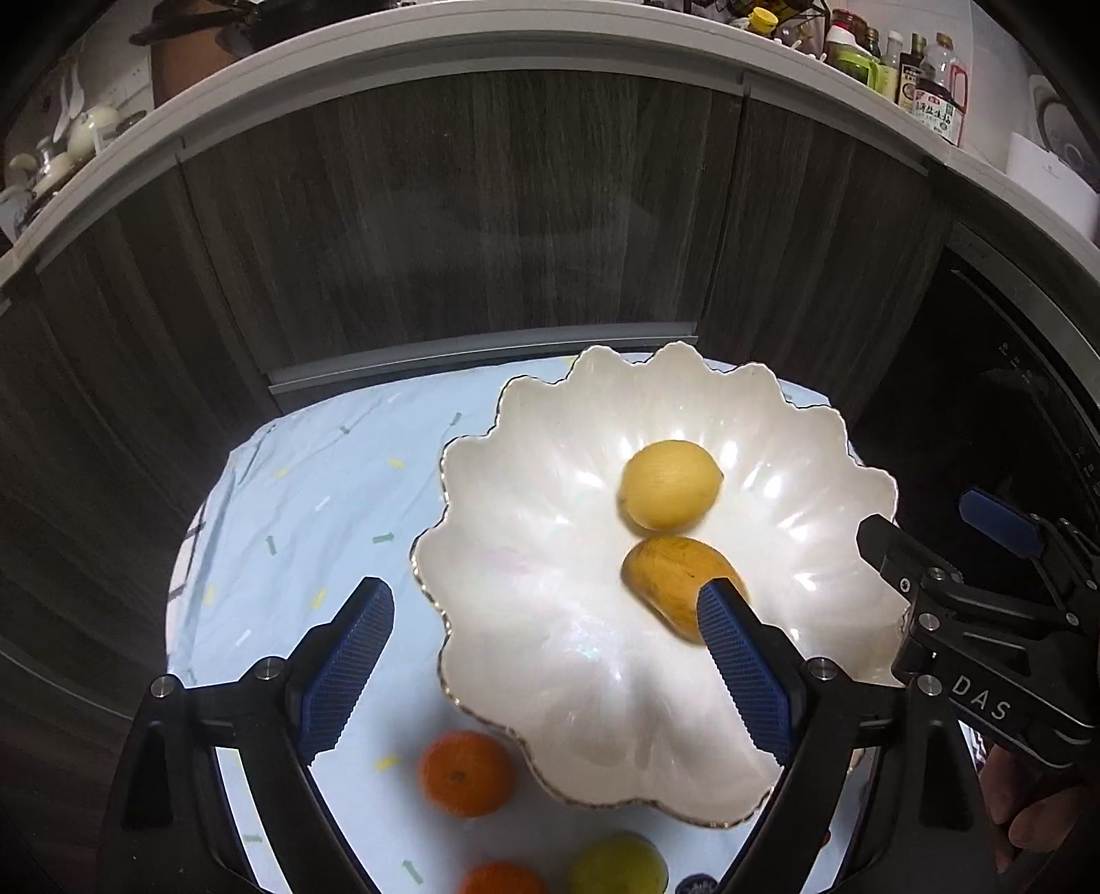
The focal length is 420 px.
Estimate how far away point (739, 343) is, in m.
0.55
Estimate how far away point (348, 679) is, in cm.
7.9
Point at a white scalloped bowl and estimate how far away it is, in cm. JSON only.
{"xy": [617, 712], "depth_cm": 19.3}
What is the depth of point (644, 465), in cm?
24.2
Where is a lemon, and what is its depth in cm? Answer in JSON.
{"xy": [670, 485], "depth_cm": 23.4}
